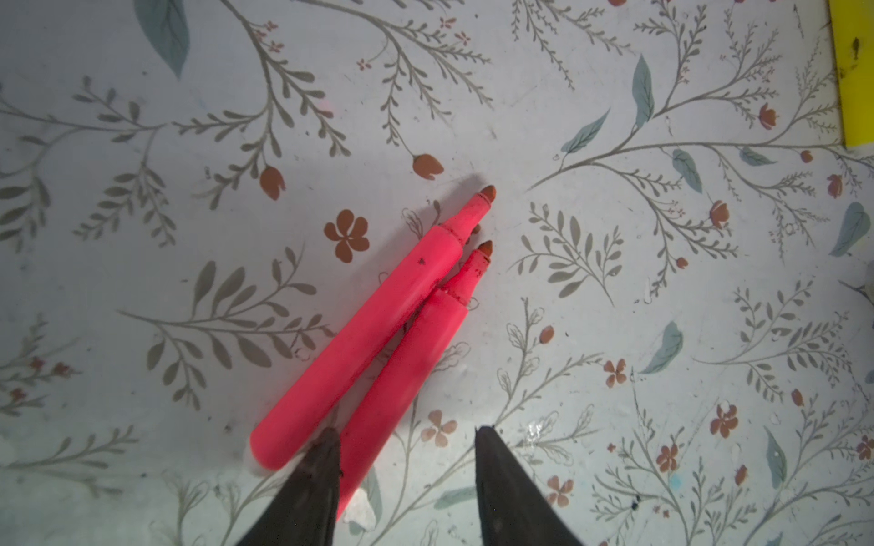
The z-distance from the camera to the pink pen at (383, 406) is 11 cm.
